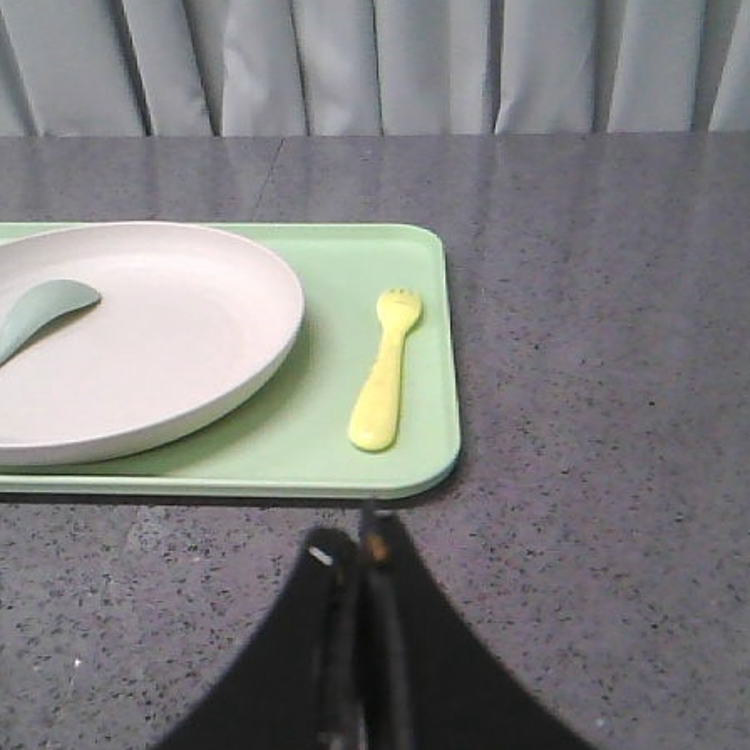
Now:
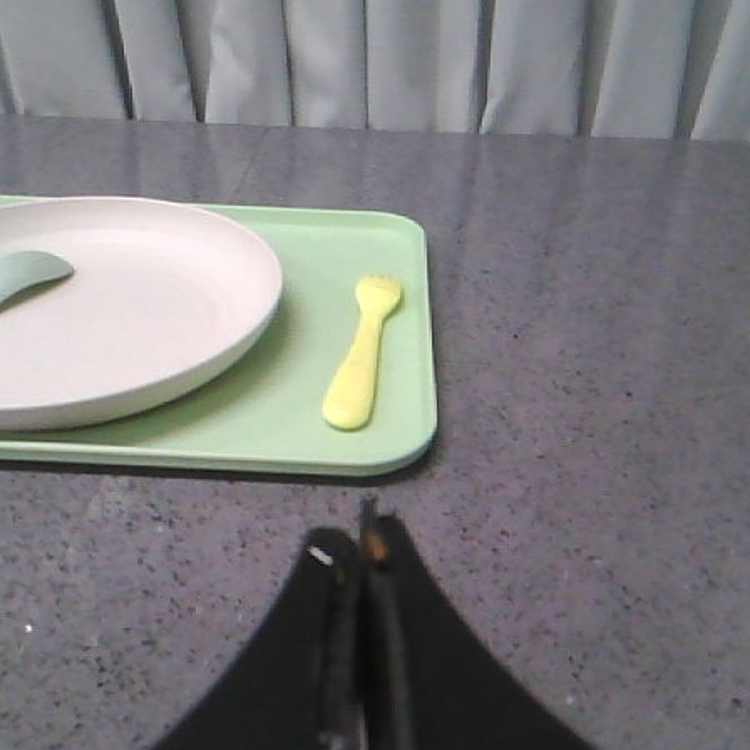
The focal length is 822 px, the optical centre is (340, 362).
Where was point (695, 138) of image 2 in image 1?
[713, 129]
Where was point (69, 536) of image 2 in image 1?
[110, 569]
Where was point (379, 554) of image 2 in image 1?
on the gripper
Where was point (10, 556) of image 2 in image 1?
[56, 591]
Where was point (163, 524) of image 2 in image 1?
[199, 554]
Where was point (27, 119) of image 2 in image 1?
[47, 141]
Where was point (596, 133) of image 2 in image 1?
[612, 129]
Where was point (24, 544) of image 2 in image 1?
[68, 579]
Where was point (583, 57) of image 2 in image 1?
[596, 53]
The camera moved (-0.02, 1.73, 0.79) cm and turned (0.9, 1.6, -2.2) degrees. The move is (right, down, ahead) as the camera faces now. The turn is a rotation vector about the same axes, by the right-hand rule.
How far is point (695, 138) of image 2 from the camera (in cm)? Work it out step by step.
Match in image 1: (713, 129)
Lens distortion: small
Corrected for the turn = (713, 129) rotated by (-0.9, -1.6, 2.2) degrees = (692, 159)
Shift in y = 159 - 138 = 21 px
Pixels from centre = 159 - 362 = -203 px
Depth = (focal length × move down - pixels from centre × move ahead) / shift = (822 × 1.73 - (-203) × 0.79) / 21 = (1422.06 - (-160.37)) / 21 = 1582.43 / 21 = 75.4 cm
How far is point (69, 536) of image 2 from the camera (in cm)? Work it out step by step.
Match in image 1: (110, 569)
Lens distortion: small
Corrected for the turn = (110, 569) rotated by (-0.9, -1.6, 2.2) degrees = (76, 575)
Shift in y = 575 - 536 = 39 px
Pixels from centre = 575 - 362 = 213 px
Depth = (focal length × move down - pixels from centre × move ahead) / shift = (822 × 1.73 - 213 × 0.79) / 39 = (1422.06 - 168.27) / 39 = 1253.79 / 39 = 32.1 cm
